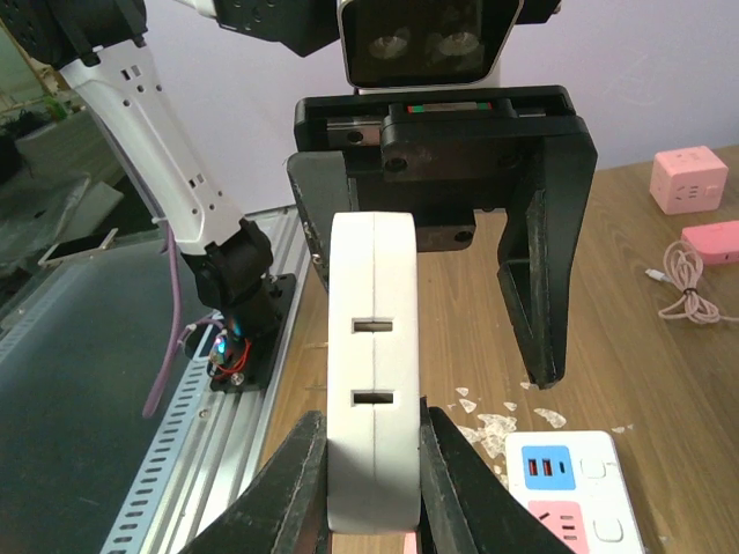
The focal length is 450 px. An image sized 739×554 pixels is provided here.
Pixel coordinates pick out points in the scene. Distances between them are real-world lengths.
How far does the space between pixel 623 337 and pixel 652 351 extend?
28mm

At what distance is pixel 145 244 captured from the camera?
873 mm

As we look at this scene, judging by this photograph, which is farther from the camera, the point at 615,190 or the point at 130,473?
the point at 615,190

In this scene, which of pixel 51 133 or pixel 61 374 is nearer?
pixel 61 374

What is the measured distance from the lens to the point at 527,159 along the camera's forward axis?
15.9 cm

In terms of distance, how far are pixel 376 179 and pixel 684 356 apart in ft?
1.241

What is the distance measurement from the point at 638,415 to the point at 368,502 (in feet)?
1.245

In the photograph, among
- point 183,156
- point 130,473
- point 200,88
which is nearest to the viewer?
point 183,156

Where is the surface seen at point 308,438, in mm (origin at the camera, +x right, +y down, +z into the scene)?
(-11, 28, 78)

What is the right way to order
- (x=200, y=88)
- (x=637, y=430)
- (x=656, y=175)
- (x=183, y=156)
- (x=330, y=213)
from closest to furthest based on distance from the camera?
(x=330, y=213) < (x=637, y=430) < (x=183, y=156) < (x=656, y=175) < (x=200, y=88)

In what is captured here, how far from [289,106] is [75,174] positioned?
364.1 cm

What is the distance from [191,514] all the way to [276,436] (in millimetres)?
99

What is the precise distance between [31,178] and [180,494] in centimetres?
400.7

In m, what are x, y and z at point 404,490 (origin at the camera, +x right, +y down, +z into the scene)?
(0.006, 0.037, 0.078)

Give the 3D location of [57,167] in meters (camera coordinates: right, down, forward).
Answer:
(-2.442, -0.859, 3.518)

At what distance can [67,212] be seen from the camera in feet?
9.919

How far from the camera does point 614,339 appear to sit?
43.8 centimetres

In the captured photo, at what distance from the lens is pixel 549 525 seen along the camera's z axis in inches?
11.77

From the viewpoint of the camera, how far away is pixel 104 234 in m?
0.953

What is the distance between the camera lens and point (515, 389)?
0.423m

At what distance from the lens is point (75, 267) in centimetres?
86.9

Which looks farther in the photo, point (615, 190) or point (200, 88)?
point (200, 88)

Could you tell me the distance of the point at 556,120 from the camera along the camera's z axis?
0.503 feet
